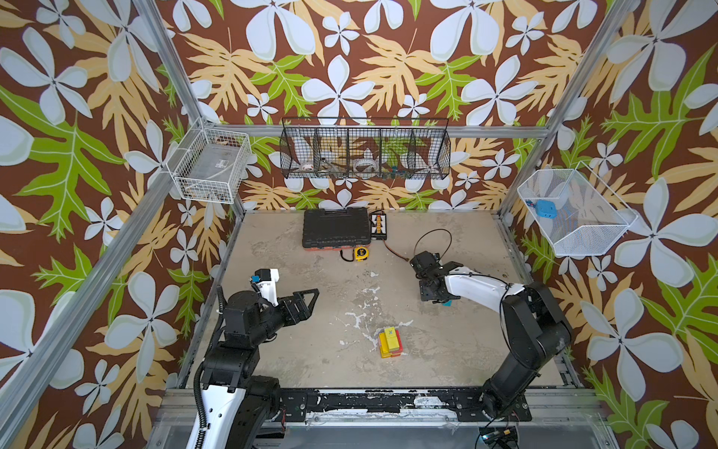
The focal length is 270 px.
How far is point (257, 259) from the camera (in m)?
1.074
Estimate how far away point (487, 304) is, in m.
0.570
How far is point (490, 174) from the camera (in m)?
1.111
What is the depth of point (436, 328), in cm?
90.6
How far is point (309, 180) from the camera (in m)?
1.143
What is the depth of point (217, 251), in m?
1.083
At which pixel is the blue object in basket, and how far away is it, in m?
(544, 208), 0.870 m
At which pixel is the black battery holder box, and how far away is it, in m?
(378, 221), 1.168 m
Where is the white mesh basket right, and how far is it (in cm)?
(565, 207), 88.3 cm
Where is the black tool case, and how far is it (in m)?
(337, 228), 1.133 m
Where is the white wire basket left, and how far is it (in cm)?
(213, 162), 87.9 cm
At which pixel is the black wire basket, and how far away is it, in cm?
(405, 148), 98.2 cm
